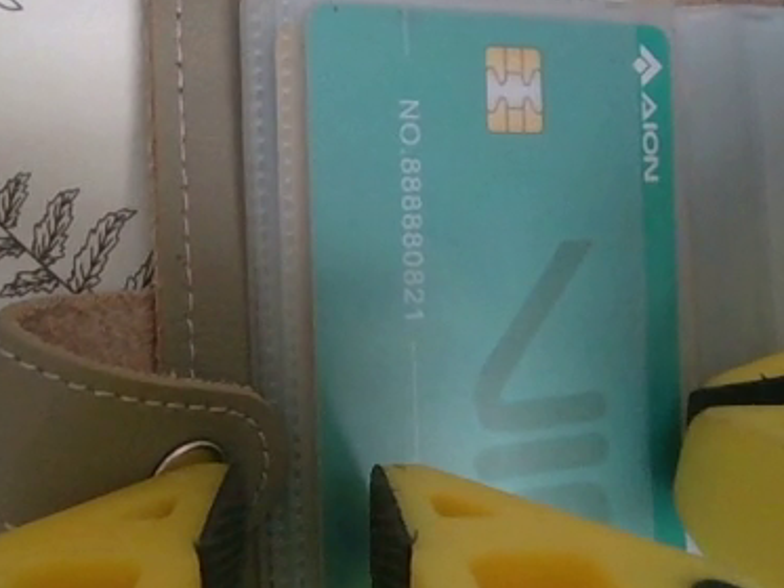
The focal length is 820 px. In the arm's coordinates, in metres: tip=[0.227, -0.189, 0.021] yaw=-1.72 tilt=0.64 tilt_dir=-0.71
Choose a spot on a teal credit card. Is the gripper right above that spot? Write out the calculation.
Teal credit card: pixel (490, 148)
Spot straight below the gripper: (304, 500)
Error right in the image ≈ 0.025 m
Error up in the image ≈ 0.041 m
Image right, in the arm's axes = (cos(yaw), sin(yaw)) = (cos(-1.72), sin(-1.72)) = (-0.149, -0.989)
Image up, in the arm's axes = (-sin(yaw), cos(yaw)) = (0.989, -0.149)
Move = error right × image right + error up × image up = 0.025 × (-0.149, -0.989) + 0.041 × (0.989, -0.149) = (0.037, -0.031) m
New position = tip + move = (0.227, -0.189) + (0.037, -0.031) = (0.264, -0.220) m
Distance to move = √(0.037² + (-0.031)²) = 0.048 m
Lined up (within 0.02 m)? 0.048 ≥ 0.02, so no
